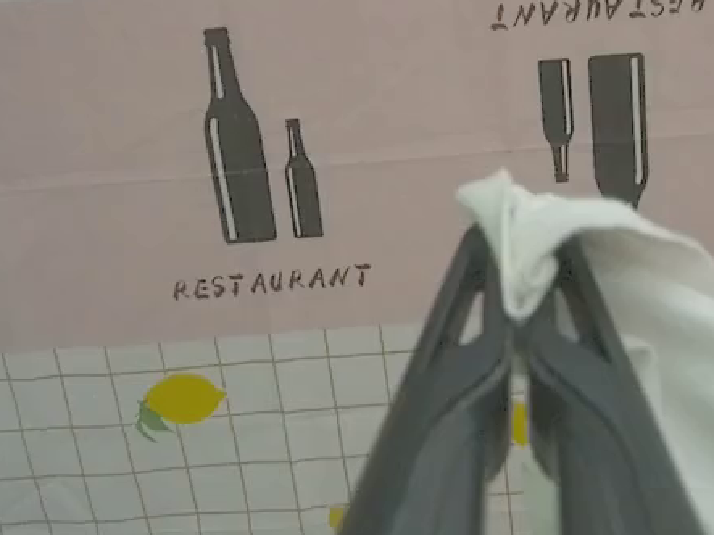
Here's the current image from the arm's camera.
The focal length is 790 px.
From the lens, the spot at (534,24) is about 61.0 centimeters away.
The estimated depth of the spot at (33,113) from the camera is 70.5 centimeters.
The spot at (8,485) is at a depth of 83.8 centimeters.
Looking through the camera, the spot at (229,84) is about 66.7 centimeters away.
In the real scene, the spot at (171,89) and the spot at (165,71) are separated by 1.5 centimeters, point to point.
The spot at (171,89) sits 67.7 centimeters from the camera.
